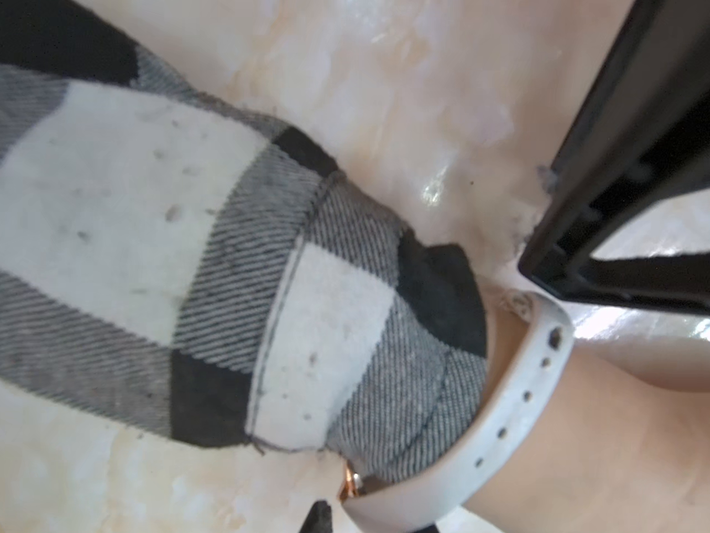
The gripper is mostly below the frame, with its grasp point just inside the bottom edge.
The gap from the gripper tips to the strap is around 26 mm.
